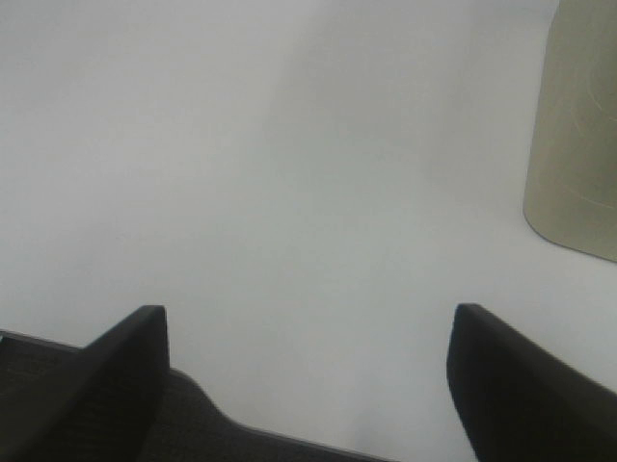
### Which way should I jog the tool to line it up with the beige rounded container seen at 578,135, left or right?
right

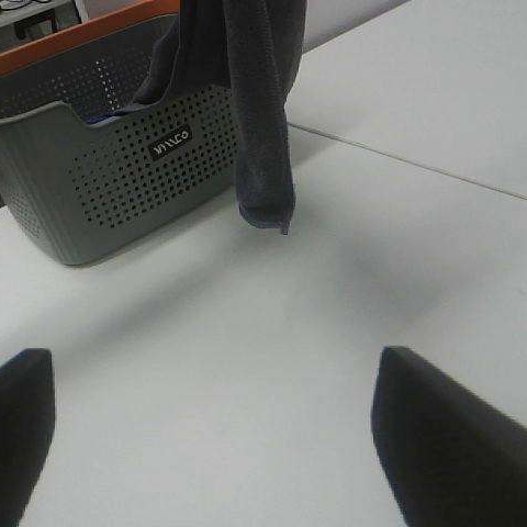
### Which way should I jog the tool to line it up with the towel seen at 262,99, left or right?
right

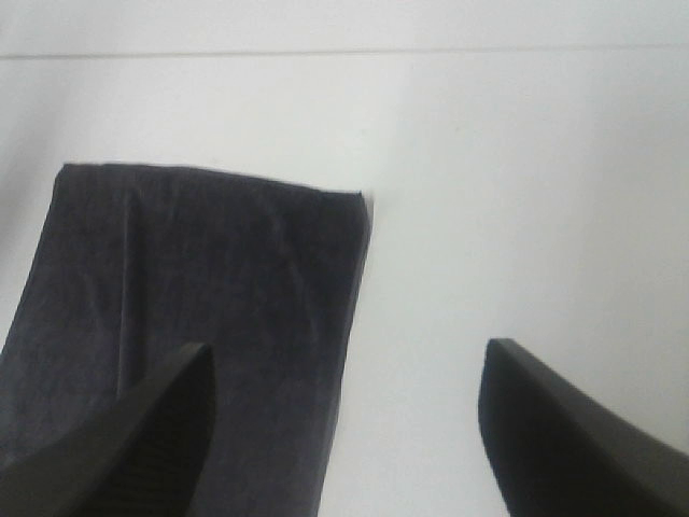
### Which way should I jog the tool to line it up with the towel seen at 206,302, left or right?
left

